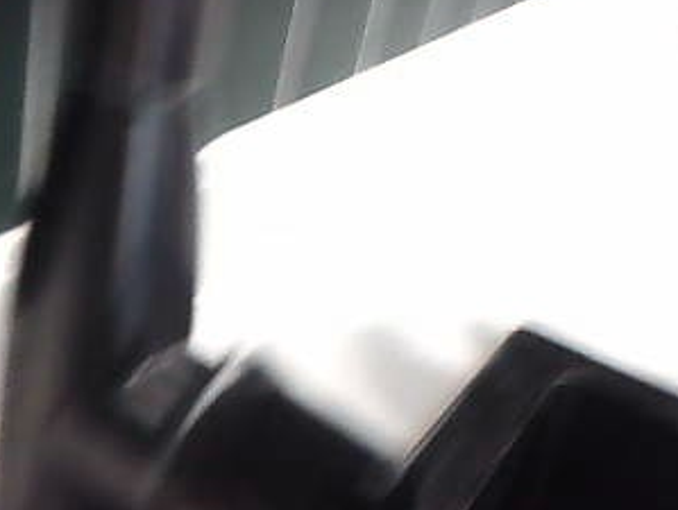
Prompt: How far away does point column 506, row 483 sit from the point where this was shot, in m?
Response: 0.379 metres

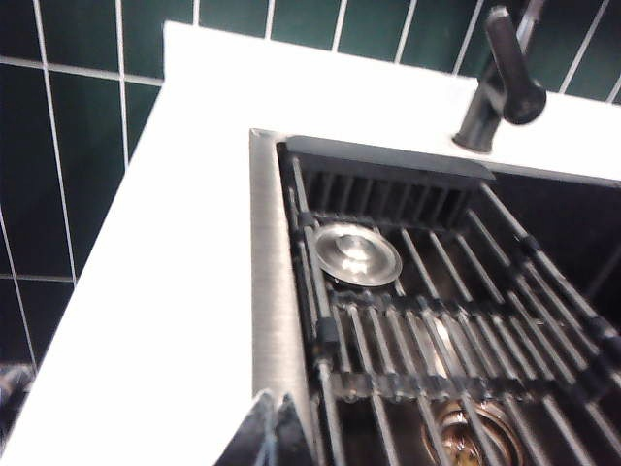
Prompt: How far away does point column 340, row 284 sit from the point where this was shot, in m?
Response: 0.368 metres

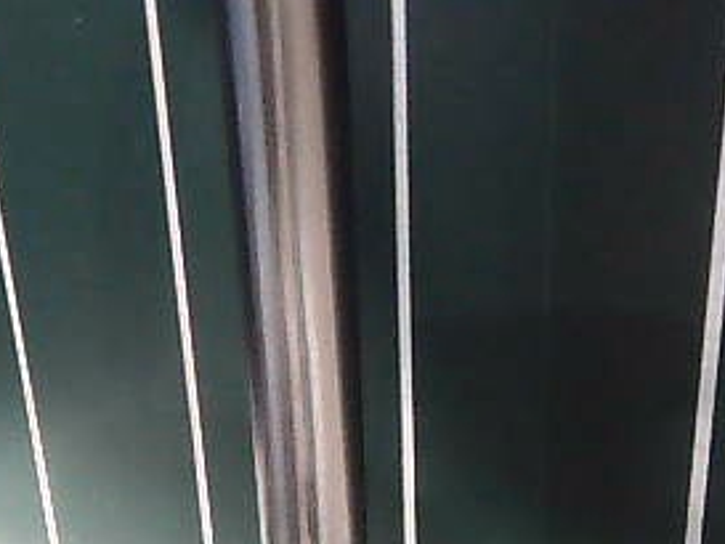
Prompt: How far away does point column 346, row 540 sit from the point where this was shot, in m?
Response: 0.273 metres

